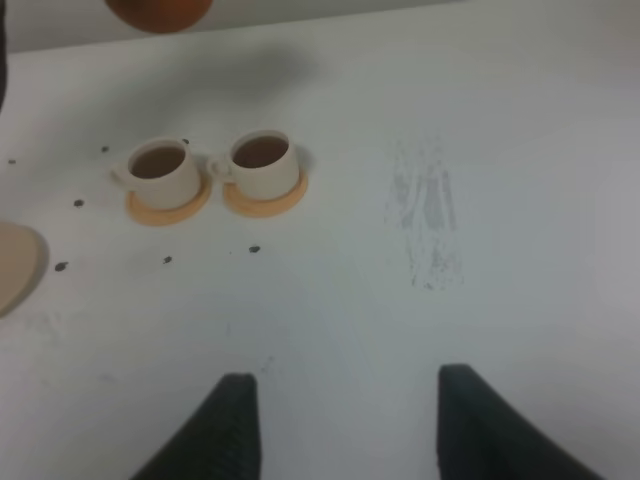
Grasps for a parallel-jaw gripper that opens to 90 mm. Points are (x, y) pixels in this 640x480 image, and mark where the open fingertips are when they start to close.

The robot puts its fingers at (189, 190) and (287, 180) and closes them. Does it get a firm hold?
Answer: No

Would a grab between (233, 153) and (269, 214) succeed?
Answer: Yes

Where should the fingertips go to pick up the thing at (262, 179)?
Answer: [[243, 205], [303, 155]]

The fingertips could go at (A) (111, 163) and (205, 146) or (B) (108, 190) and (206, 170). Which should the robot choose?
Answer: B

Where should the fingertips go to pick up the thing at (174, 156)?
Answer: [[115, 196], [205, 171]]

